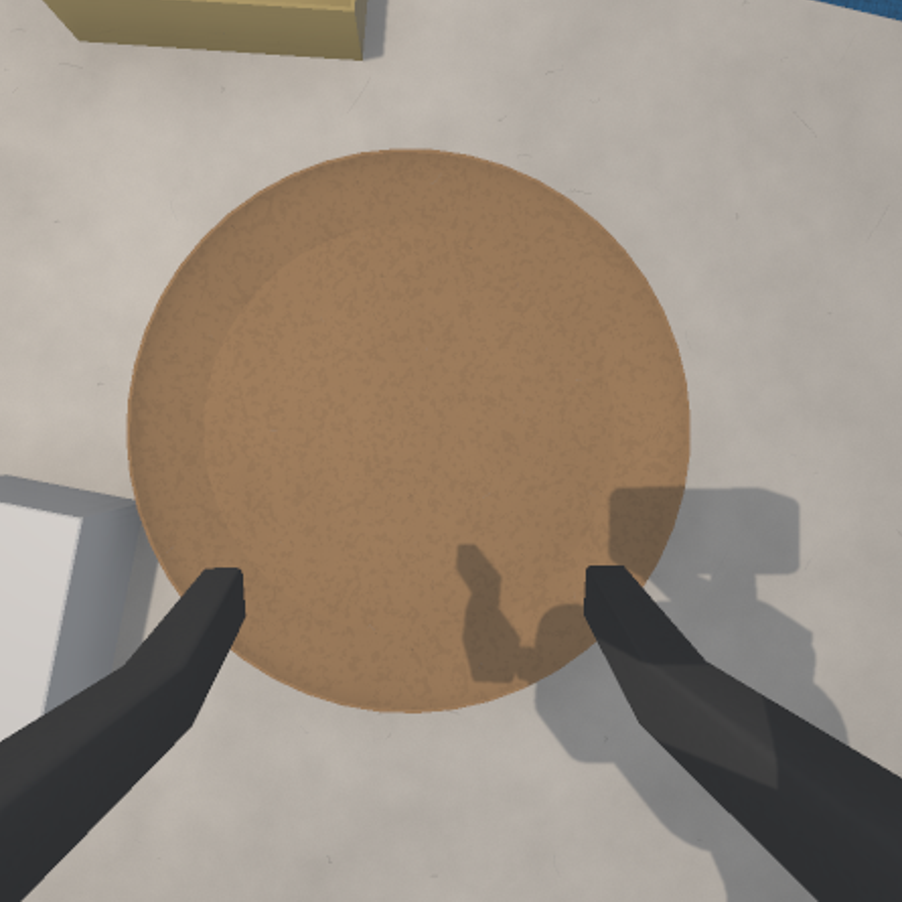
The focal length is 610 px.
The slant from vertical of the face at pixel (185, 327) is 56 deg.
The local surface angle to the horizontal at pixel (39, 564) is 0 deg.
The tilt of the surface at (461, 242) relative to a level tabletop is 1 deg.
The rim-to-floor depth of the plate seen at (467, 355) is 1.9 cm.
